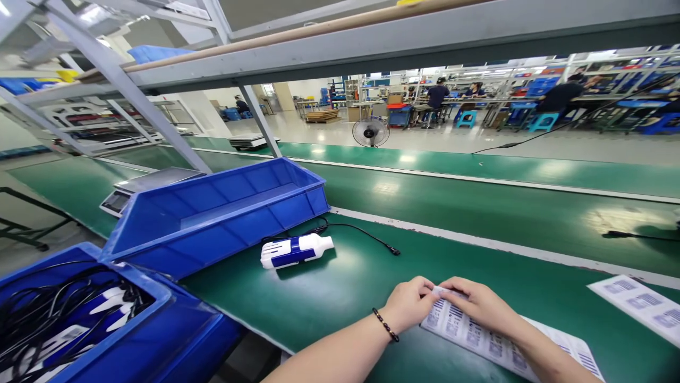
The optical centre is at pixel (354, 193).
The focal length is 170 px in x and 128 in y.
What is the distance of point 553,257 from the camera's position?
423 mm

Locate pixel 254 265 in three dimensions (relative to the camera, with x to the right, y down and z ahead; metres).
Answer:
(-0.284, 0.271, 0.473)

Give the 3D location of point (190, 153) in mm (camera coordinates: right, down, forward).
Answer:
(-697, -225, 706)

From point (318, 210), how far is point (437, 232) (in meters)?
0.396

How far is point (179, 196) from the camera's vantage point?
59.1cm

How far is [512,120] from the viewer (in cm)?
350.3

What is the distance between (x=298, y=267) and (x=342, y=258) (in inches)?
4.59

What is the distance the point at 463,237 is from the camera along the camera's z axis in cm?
49.0

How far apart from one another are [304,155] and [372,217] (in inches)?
225.63

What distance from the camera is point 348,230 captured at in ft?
1.740

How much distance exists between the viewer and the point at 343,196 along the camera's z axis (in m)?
1.288

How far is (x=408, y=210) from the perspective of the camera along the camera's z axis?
3.391 ft

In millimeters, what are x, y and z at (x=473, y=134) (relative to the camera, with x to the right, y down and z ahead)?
(3384, -2223, 4735)

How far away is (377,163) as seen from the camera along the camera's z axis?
4774mm

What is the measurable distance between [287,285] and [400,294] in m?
0.270

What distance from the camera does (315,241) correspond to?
42.5cm
